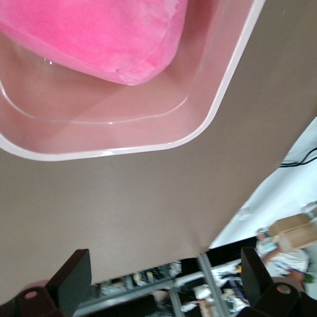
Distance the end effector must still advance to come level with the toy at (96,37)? 5.1 in
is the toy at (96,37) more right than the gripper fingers no
